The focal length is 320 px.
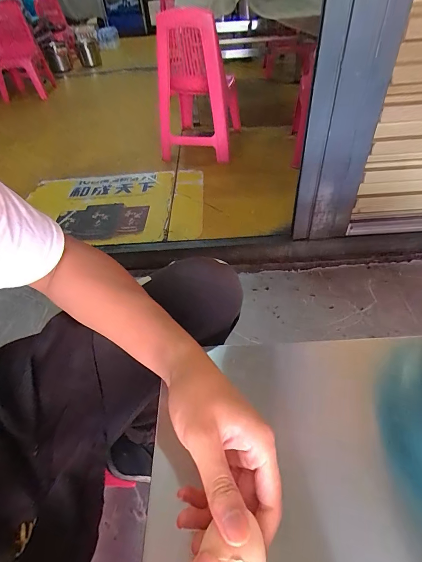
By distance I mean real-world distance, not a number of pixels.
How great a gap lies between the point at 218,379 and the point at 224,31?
7.199 feet

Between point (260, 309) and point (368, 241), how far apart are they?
0.489 m

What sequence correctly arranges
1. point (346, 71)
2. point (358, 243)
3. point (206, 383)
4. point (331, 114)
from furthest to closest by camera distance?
point (358, 243) → point (331, 114) → point (346, 71) → point (206, 383)

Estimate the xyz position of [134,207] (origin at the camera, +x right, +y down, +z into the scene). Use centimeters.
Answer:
(-34.3, -33.1, 142.5)

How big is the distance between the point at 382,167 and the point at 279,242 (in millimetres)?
418

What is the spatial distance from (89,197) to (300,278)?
1.036m

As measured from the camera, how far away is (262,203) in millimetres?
1424

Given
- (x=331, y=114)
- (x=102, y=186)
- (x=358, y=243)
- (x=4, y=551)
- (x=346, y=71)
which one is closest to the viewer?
(x=4, y=551)

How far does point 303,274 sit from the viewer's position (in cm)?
119.3

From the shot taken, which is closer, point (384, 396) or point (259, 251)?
point (384, 396)

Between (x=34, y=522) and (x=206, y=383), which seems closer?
(x=206, y=383)

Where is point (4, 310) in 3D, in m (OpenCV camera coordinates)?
(-0.745, 0.107, 1.160)

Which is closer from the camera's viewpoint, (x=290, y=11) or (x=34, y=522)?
(x=34, y=522)

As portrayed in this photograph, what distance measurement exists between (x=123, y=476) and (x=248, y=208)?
1.138 m

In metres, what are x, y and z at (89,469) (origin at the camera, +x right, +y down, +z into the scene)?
(-0.155, 0.240, 0.414)

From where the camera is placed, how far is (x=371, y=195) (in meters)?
1.076

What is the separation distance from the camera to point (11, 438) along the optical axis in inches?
14.94

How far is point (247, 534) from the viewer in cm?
20.4

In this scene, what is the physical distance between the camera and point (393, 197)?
107.5cm

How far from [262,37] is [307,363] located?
1972 mm

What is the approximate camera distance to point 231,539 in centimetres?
20.2

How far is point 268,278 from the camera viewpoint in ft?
3.934

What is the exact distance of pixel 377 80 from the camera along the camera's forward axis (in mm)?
778
